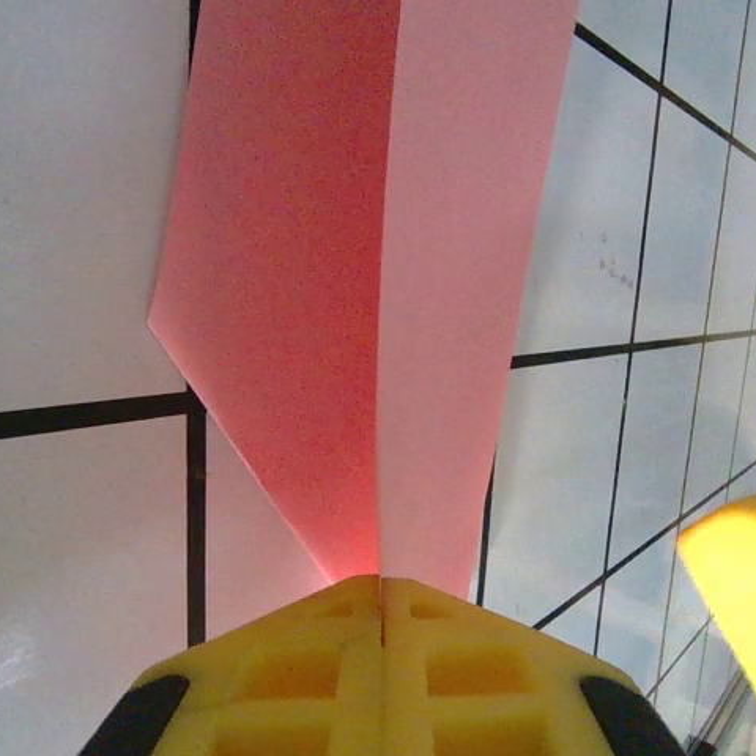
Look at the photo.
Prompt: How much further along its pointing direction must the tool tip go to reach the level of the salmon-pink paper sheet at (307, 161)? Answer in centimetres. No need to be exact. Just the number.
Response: 5

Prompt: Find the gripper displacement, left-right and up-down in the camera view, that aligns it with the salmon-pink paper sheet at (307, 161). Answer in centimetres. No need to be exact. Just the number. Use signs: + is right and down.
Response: (-1, -6)

